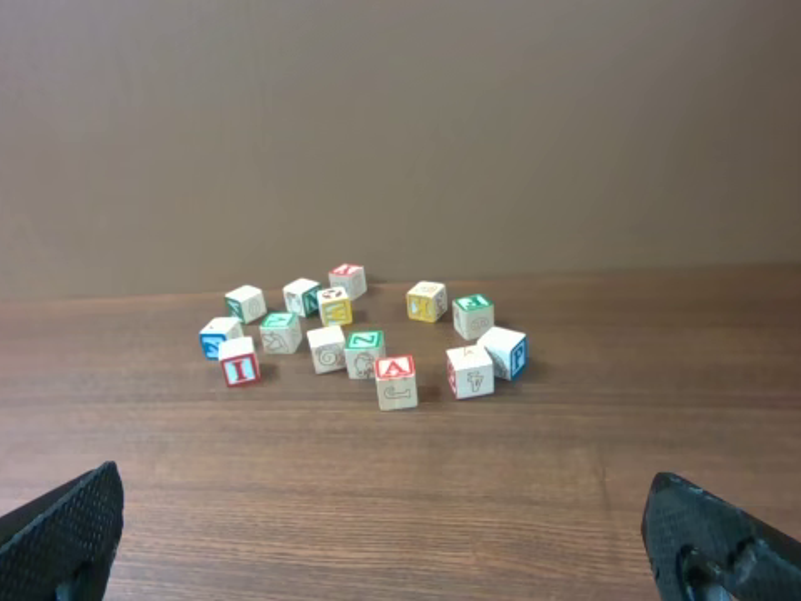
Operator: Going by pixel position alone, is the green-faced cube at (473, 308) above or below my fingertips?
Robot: Above
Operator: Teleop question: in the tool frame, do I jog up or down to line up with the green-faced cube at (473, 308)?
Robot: Down
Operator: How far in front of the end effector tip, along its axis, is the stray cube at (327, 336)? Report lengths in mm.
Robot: 351 mm
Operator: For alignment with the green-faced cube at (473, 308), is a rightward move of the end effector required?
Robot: Yes
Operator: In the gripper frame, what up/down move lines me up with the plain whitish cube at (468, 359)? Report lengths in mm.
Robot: Down 145 mm
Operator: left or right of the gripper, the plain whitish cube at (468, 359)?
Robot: Right
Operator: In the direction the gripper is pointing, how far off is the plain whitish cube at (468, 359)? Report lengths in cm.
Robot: 29.1 cm
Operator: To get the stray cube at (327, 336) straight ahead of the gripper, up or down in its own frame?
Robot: Down
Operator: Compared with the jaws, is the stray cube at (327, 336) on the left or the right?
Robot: Left
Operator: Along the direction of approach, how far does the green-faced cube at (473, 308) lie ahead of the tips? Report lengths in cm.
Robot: 37.7 cm
